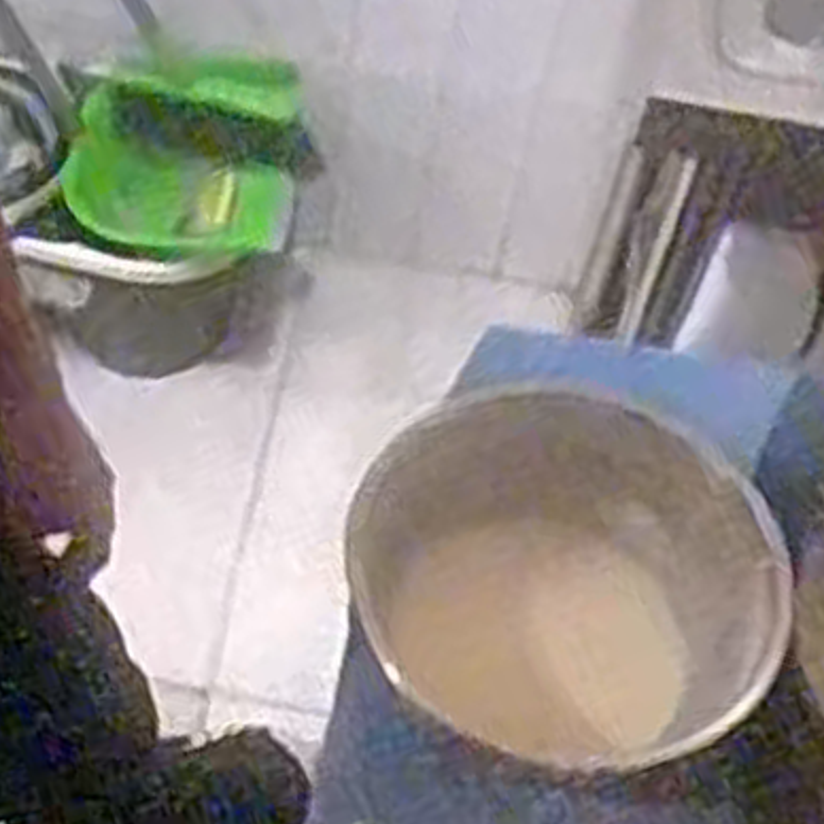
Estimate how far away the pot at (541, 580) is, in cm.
80.6
